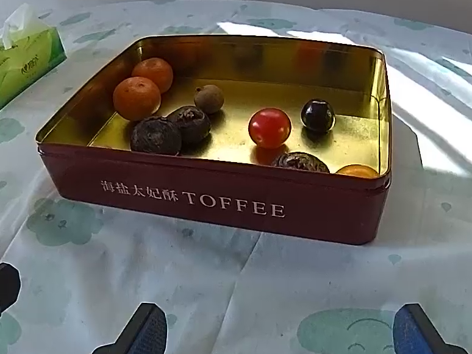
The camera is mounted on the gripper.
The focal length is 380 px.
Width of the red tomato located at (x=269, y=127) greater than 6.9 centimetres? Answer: no
